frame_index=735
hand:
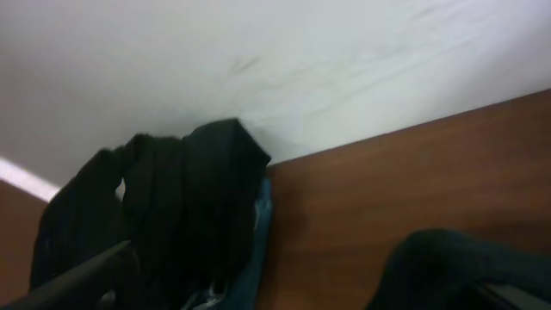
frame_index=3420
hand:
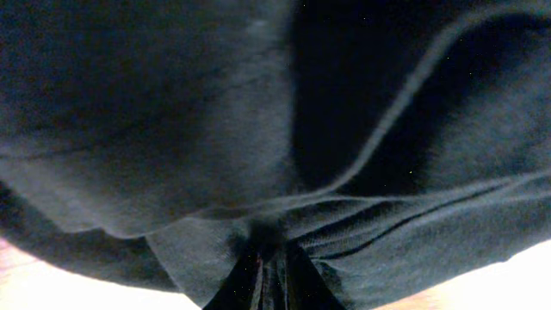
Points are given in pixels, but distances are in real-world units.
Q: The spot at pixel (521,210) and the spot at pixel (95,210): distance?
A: About 15.0 cm.
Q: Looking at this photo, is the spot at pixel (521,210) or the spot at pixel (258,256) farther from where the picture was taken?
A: The spot at pixel (521,210).
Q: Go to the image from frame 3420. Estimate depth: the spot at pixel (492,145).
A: About 7.9 cm.
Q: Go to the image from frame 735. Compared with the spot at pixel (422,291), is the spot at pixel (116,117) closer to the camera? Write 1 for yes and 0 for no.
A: 0
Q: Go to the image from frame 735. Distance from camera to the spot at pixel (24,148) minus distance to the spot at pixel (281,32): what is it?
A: About 18.1 cm.
